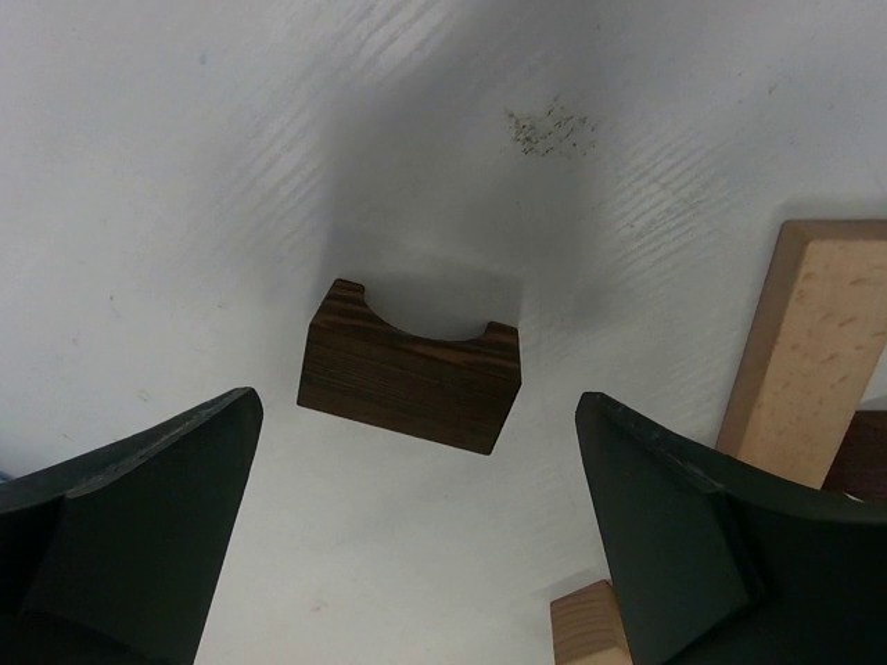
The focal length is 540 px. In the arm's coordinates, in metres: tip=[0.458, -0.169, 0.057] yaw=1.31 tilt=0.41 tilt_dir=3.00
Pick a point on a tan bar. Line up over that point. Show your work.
Tan bar: at (812, 345)
Where the gripper would land: (419, 396)
Error right in the image ~ 0.110 m
Error up in the image ~ 0.014 m
Image right, in the arm's axes = (cos(yaw), sin(yaw)) = (cos(1.31), sin(1.31)) = (0.258, 0.966)
Image up, in the arm's axes = (-sin(yaw), cos(yaw)) = (-0.966, 0.258)
Move = error right * image right + error up * image up = 0.110 * (0.258, 0.966) + 0.014 * (-0.966, 0.258) = (0.015, 0.110) m
Goal = tip + move = (0.458, -0.169) + (0.015, 0.110) = (0.473, -0.059) m
Distance to move = sqrt(0.015**2 + 0.110**2) = 0.111 m
Lined up before the move (within 0.02 m)? 0.111 >= 0.02, so no
